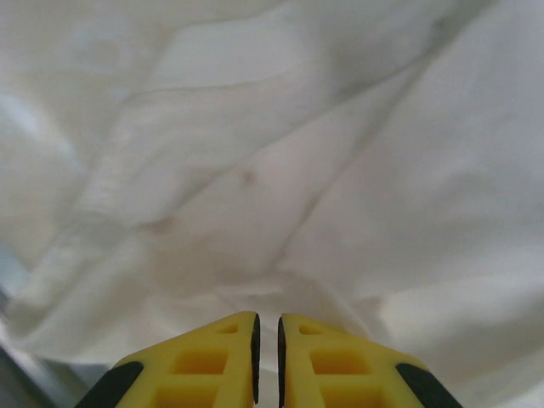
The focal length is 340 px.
From the look of it, the spot at pixel 171,159 is 4.7 in from the camera.
From the viewpoint of this photo, the spot at pixel 337,28 is 4.6 in away.
Relative to the camera, the spot at pixel 401,26 sits at a depth of 4.6 in.
The estimated distance from the spot at pixel 353,243 to the spot at pixel 337,28 is 3.0 in.
The Euclidean distance from the spot at pixel 252,290 to the spot at pixel 401,26 measures 4.3 in.
